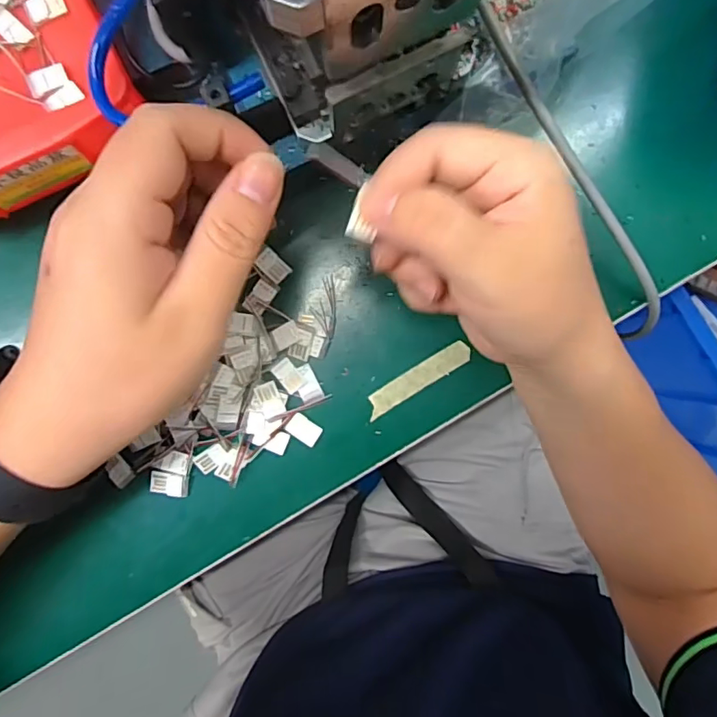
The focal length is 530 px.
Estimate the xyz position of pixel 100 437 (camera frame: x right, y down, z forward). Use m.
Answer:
(-0.092, 0.028, 0.190)

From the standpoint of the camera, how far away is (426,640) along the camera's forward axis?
379 mm

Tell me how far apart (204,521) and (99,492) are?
0.188 ft

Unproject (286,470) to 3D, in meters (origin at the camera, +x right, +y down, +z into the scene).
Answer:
(-0.039, 0.061, 0.287)

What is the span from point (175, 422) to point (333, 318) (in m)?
0.098

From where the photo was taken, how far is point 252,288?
28.2 centimetres

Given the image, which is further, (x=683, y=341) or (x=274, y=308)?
(x=683, y=341)

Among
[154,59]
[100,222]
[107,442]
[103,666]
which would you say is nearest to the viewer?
[100,222]

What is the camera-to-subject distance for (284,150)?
0.252 meters

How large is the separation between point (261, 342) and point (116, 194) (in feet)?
0.403

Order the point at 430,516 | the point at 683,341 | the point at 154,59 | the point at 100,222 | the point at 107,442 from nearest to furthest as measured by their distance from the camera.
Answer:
the point at 100,222
the point at 107,442
the point at 154,59
the point at 430,516
the point at 683,341

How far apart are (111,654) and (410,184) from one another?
1211 millimetres

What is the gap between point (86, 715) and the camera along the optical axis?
40.23 inches

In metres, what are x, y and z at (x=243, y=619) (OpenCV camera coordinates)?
(-0.106, 0.241, 0.489)

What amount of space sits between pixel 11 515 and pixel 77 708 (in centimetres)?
110.4

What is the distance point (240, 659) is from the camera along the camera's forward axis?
1.563 feet

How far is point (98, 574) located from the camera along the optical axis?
28.4 cm

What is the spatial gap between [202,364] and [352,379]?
0.344 feet

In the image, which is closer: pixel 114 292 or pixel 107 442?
pixel 114 292

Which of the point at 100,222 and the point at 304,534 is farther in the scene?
the point at 304,534

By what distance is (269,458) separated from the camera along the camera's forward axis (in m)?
0.284

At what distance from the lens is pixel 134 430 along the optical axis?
0.649ft

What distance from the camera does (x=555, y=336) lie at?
208 millimetres
